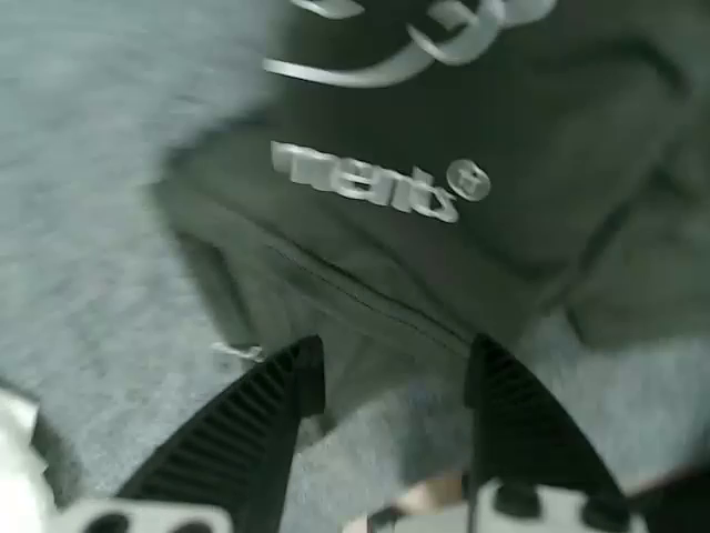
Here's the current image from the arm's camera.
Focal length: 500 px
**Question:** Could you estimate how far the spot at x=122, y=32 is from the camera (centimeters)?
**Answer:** 20.4 centimeters

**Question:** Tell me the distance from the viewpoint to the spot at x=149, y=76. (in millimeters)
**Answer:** 207 millimeters

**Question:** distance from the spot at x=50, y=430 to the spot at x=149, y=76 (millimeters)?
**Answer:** 177 millimeters

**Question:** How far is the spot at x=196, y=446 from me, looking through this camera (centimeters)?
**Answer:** 9.1 centimeters

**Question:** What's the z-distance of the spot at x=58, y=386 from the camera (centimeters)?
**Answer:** 24.2 centimeters

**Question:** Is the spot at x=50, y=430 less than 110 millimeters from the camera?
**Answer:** no

